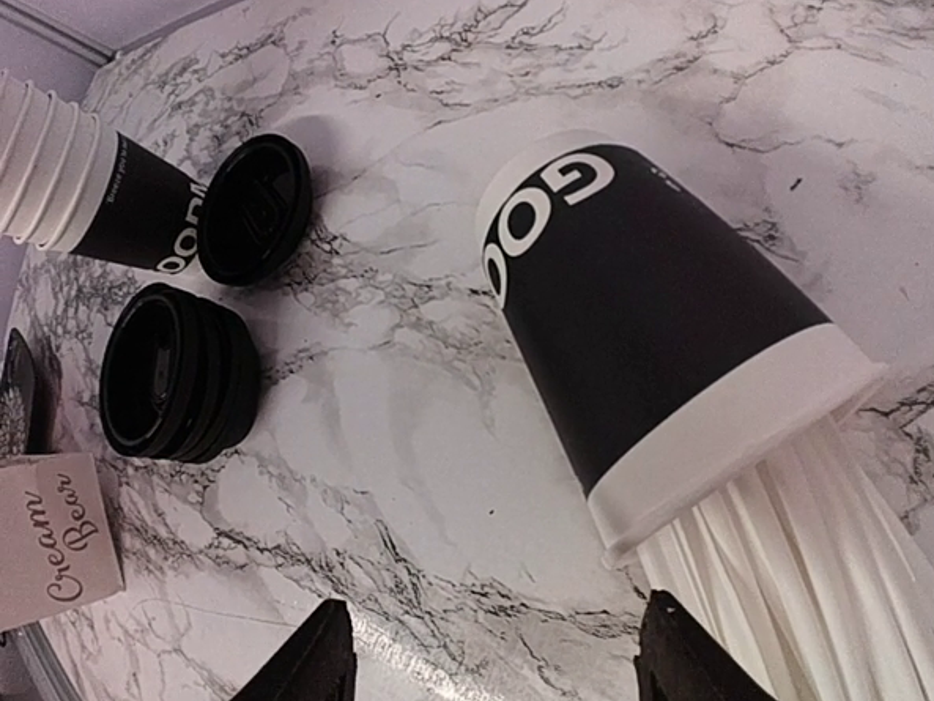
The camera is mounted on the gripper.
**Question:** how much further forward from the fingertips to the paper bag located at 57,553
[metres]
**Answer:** 0.124m

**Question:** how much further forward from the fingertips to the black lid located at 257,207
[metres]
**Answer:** 0.245m

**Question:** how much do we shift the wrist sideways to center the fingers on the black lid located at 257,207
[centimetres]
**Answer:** left 13.9cm

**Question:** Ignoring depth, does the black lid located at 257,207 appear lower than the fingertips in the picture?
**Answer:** no

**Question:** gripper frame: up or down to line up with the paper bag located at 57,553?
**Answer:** down

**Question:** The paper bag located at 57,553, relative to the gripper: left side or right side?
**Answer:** left

